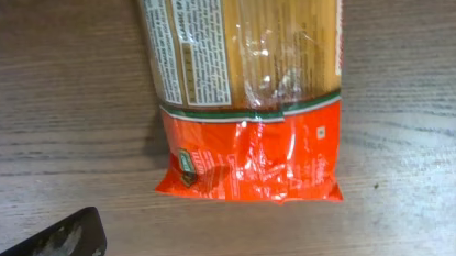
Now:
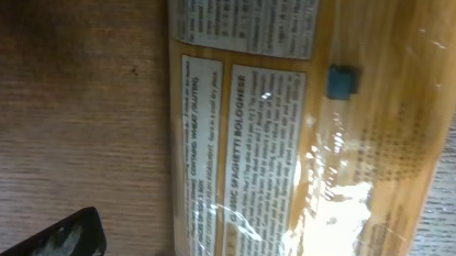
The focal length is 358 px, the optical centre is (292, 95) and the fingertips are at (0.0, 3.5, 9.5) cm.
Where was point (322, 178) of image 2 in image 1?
out of view
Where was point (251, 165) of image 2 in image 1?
out of view
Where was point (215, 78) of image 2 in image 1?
out of view
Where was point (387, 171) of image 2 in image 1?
out of view
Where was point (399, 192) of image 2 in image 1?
[309, 3]
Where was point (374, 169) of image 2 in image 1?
out of view
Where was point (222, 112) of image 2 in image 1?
out of view
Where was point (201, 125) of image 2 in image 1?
out of view
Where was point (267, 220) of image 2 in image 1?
[208, 32]
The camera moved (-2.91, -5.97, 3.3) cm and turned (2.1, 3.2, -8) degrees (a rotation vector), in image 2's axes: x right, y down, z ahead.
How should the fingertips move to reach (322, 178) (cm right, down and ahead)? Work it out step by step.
Same point in image 1: out of view, so can't triangulate
Depth ≈ 10.0 cm
Right of the camera = (x − centre x) × depth ÷ focal length = (322 − 292) × 10.0 ÷ 358 = 0.8 cm
Down from the camera = (y − centre y) × depth ÷ focal length = (178 − 95) × 10.0 ÷ 358 = 2.3 cm
From the fingertips = (right, down, depth) − fingertips = (0.8, 2.3, 10.0) − (0.0, 3.5, 9.5) = (0.8, -1.2, 0.5) cm
If I closed now, would that point be between the fingertips? maybe
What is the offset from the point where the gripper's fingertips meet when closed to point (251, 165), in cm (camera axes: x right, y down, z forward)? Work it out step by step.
Same point in image 1: out of view, so can't triangulate
Depth ≈ 9.8 cm
Right of the camera = (x − centre x) × depth ÷ focal length = (251 − 292) × 9.8 ÷ 358 = -1.1 cm
Down from the camera = (y − centre y) × depth ÷ focal length = (165 − 95) × 9.8 ÷ 358 = 1.9 cm
From the fingertips = (right, down, depth) − fingertips = (-1.1, 1.9, 9.8) − (0.0, 3.5, 9.5) = (-1.1, -1.6, 0.3) cm
If I closed now, would that point be between the fingertips? maybe
